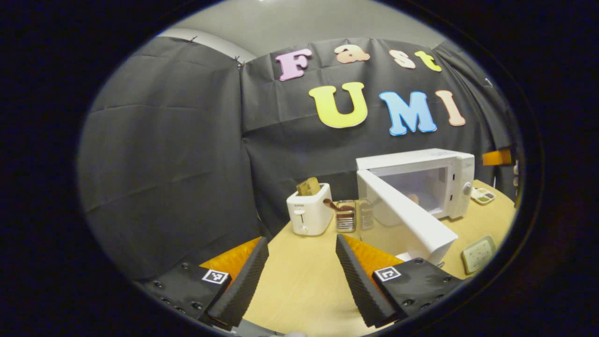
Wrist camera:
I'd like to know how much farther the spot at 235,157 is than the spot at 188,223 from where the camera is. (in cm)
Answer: 29.7 cm
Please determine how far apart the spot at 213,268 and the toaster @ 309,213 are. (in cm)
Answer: 42.6 cm
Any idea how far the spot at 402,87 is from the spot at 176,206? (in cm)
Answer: 148.6 cm
